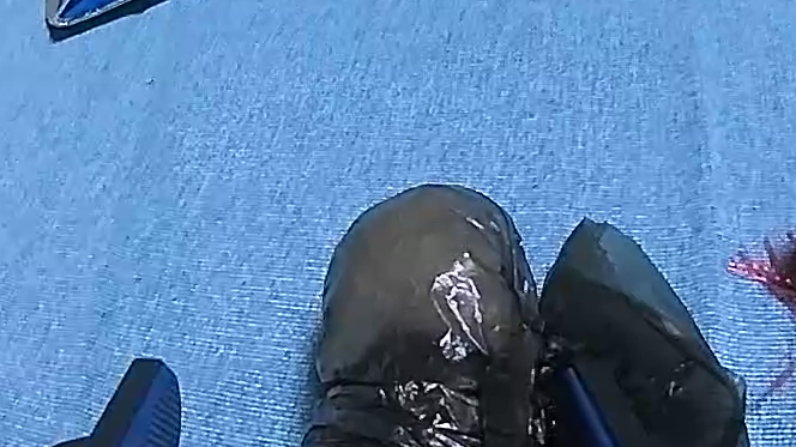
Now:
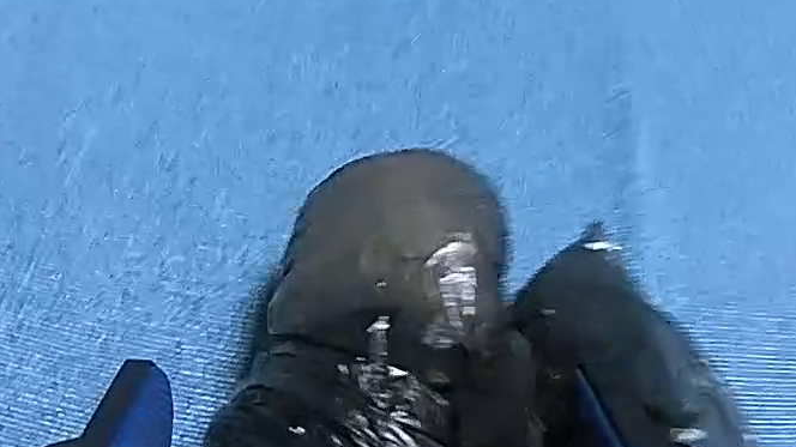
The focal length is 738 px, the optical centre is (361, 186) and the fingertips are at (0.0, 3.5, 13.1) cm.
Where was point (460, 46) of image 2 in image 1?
[541, 64]
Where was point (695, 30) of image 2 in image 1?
[766, 23]
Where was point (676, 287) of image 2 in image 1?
[751, 274]
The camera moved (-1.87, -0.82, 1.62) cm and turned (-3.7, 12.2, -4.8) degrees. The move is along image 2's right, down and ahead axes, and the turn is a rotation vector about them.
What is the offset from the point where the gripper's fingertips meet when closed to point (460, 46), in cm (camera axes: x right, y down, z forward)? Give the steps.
In image 1: (541, 64)
Lens distortion: small
Corrected for the turn = (541, 64) rotated by (3.7, -12.2, 4.8) degrees = (393, 28)
Parallax in x = 393 - 460 = -67 px
Pixels from centre = 393 - 361 = 32 px
Depth = (focal length * move right - pixels from centre * move ahead) / parallax = (738 * (-1.87) - 32 * 1.62) / (-67) = (-1380.06 - 51.84) / (-67) = -1431.9 / (-67) = 21.4 cm
Right of the camera = (x - centre x) * depth / focal length = (460 - 361) * 21.4 / 738 = 2.9 cm
Down from the camera = (y - centre y) * depth / focal length = (46 - 186) * 21.4 / 738 = -4.1 cm
Offset = (right, down, depth) - fingertips = (2.9, -4.1, 21.4) - (0.0, 3.5, 13.1) = (2.9, -7.6, 8.3) cm
Is that point where the fingertips would close? no
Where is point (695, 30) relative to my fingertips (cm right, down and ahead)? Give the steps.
In image 1: (766, 23)
Lens distortion: too large to triangulate
Depth ≈ 23.3 cm
Right of the camera ≈ 11.6 cm
Down from the camera ≈ -5.4 cm
Offset = (right, down, depth) - fingertips = (11.6, -5.4, 23.3) - (0.0, 3.5, 13.1) = (11.6, -8.9, 10.2) cm
Is that point where the fingertips would close? no
